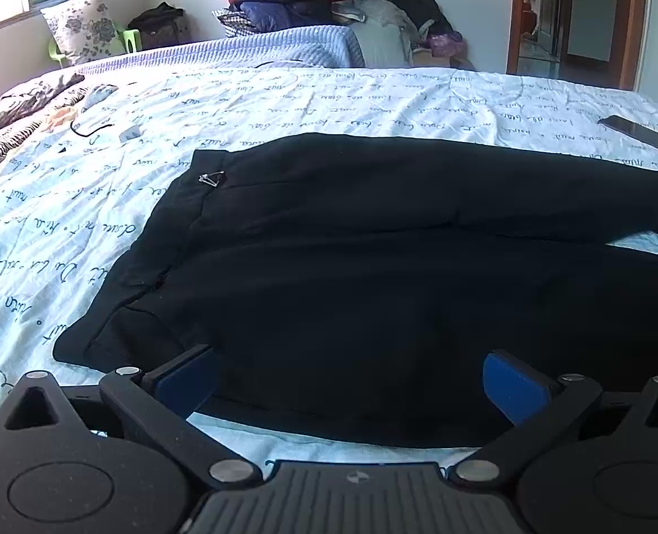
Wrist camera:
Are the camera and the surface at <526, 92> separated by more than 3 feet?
no
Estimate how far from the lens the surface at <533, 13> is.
11.7 feet
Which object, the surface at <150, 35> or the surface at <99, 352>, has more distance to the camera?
the surface at <150, 35>
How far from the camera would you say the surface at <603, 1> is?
9.3 feet
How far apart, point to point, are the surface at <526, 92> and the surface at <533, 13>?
13.7 feet
